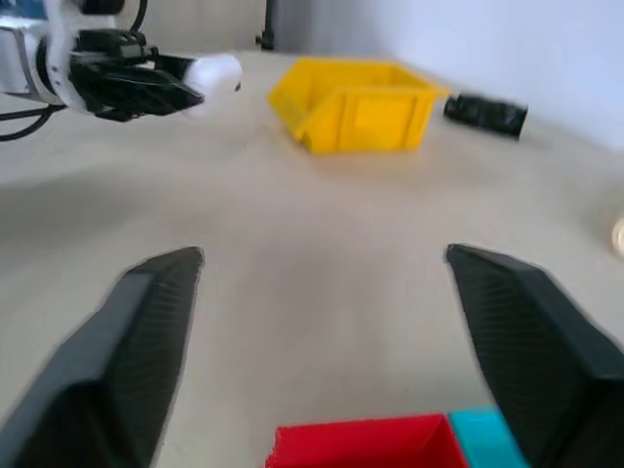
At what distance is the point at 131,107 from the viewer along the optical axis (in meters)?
0.27

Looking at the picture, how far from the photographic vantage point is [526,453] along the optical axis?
69mm

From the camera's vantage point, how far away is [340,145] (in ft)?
1.43

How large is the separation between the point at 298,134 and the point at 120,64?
19.1 centimetres

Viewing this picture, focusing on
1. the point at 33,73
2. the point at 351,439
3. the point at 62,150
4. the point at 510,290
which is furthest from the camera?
the point at 62,150

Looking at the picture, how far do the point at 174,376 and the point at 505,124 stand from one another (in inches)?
24.67

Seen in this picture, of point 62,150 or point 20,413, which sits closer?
point 20,413

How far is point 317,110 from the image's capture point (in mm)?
403

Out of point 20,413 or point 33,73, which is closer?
point 20,413

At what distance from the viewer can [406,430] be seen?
150 mm

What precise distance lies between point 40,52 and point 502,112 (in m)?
0.58

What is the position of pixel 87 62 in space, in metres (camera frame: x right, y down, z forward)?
(-0.150, -0.116, 0.259)

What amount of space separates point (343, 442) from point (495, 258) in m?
0.10

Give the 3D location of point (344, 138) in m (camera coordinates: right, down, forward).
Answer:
(0.043, -0.106, 0.434)

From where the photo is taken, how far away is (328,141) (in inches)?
16.95

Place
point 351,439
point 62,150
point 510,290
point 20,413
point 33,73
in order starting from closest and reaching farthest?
point 20,413 < point 510,290 < point 351,439 < point 33,73 < point 62,150

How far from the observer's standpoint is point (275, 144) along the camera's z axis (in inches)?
17.74

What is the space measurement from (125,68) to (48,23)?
63 millimetres

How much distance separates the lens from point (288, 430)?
139mm

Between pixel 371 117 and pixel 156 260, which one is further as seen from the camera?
pixel 371 117

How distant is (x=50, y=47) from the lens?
26.0 centimetres

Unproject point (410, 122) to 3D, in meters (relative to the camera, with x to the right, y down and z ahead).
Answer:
(0.123, -0.130, 0.450)
